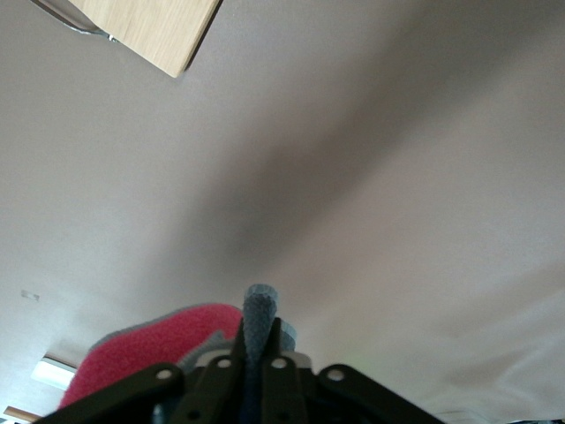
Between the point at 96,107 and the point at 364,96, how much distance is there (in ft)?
0.905

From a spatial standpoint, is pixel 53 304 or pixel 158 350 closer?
pixel 158 350

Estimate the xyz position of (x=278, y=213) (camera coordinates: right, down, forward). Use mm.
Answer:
(-7, 0, 415)

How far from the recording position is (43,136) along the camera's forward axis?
15.22 inches

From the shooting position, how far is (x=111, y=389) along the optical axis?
0.103 m

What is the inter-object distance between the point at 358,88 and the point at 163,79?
189mm

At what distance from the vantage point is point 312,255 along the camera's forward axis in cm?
45.2

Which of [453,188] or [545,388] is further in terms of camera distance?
[545,388]

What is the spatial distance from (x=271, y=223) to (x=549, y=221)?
31.8 cm

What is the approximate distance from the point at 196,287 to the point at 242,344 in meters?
0.406

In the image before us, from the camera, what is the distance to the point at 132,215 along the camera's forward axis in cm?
44.4

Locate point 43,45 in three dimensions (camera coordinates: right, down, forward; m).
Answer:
(-0.231, -0.161, 0.325)

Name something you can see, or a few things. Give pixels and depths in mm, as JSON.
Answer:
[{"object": "cloth", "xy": [258, 309], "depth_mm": 135}]

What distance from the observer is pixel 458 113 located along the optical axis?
0.322 m

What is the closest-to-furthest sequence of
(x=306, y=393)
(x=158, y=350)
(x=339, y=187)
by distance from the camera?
(x=306, y=393) → (x=158, y=350) → (x=339, y=187)

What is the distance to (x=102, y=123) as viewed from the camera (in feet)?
1.209

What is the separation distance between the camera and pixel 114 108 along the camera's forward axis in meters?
0.356

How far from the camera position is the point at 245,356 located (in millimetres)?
131
